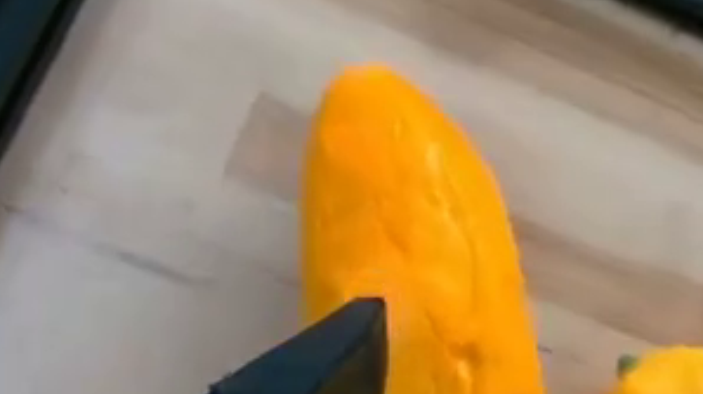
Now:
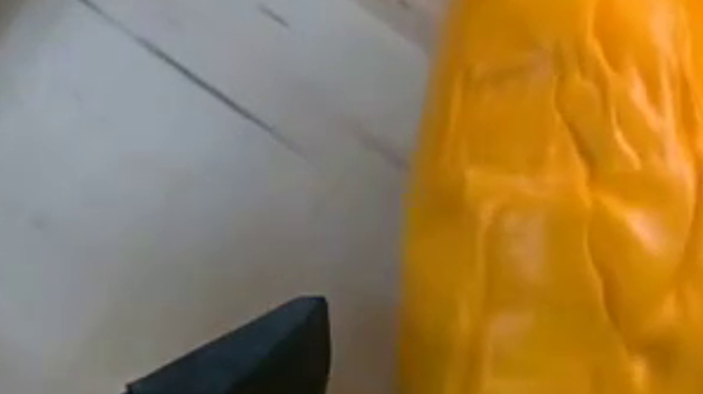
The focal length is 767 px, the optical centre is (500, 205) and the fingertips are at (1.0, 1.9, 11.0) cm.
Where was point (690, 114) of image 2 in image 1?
[457, 204]
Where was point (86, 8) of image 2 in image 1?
[49, 228]
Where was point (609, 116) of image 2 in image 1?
[410, 219]
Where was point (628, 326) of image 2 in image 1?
[451, 343]
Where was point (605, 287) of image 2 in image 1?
[431, 323]
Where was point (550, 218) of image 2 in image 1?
[389, 289]
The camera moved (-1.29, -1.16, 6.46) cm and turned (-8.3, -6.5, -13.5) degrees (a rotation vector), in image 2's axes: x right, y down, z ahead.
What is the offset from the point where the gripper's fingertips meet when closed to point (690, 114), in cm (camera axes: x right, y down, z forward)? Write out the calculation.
Match in image 1: (457, 204)
Lens distortion: small
With the camera's turn undone = (457, 204) rotated by (8.3, 6.5, 13.5) degrees = (558, 93)
Disparity in x = 558 - 690 = -132 px
Pixels from centre = 558 - 500 = 58 px
Depth = (focal length · move right - pixels from centre · move ahead) / disparity = (767 · (-1.29) - 58 · 6.46) / (-132) = (-989.43 - 374.68) / (-132) = -1364.11 / (-132) = 10.3 cm
Right of the camera = (x - centre x) · depth / focal length = (690 - 500) · 10.3 / 767 = 2.6 cm
Down from the camera = (y - centre y) · depth / focal length = (114 - 205) · 10.3 / 767 = -1.2 cm
From the fingertips = (right, down, depth) - fingertips = (2.6, -1.2, 10.3) - (1.0, 1.9, 11.0) = (1.6, -3.1, -0.7) cm
Would the fingertips close on that exact spot? no
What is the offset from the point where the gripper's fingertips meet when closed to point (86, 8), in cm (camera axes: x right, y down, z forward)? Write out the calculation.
Match in image 1: (49, 228)
Lens distortion: small
With the camera's turn undone = (49, 228) rotated by (8.3, 6.5, 13.5) degrees = (172, 27)
Disparity in x = 172 - 86 = 86 px
Pixels from centre = 172 - 500 = -328 px
Depth = (focal length · move right - pixels from centre · move ahead) / disparity = (767 · (-1.29) - (-328) · 6.46) / 86 = (-989.43 - (-2118.88)) / 86 = 1129.45 / 86 = 13.1 cm
Right of the camera = (x - centre x) · depth / focal length = (86 - 500) · 13.1 / 767 = -7.1 cm
Down from the camera = (y - centre y) · depth / focal length = (8 - 205) · 13.1 / 767 = -3.4 cm
From the fingertips = (right, down, depth) - fingertips = (-7.1, -3.4, 13.1) - (1.0, 1.9, 11.0) = (-8.1, -5.3, 2.1) cm
Would the fingertips close on that exact spot? no
